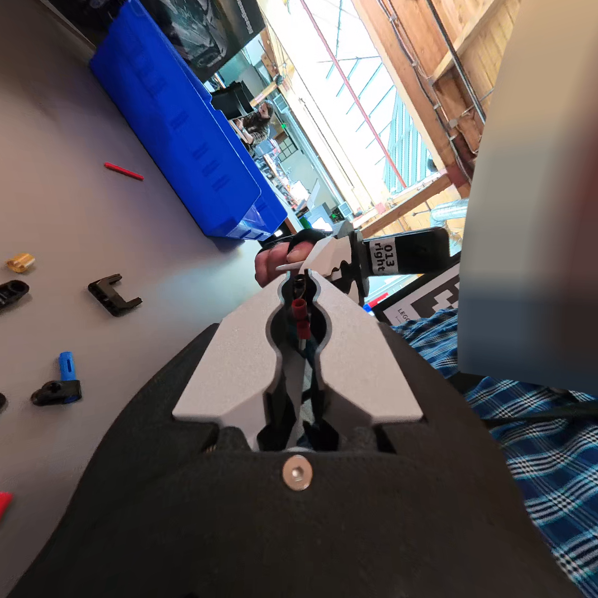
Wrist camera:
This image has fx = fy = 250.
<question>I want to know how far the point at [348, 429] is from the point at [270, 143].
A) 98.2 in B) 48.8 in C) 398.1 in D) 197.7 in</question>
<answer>D)</answer>
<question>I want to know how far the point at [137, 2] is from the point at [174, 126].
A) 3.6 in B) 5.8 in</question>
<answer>B)</answer>
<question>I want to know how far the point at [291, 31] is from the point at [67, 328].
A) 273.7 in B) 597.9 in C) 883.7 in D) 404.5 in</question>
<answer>A)</answer>
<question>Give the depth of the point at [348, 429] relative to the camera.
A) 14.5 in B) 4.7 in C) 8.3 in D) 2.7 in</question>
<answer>D)</answer>
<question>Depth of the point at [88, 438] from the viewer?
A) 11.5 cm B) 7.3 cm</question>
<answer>A)</answer>
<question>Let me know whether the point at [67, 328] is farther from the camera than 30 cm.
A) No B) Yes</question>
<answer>A)</answer>
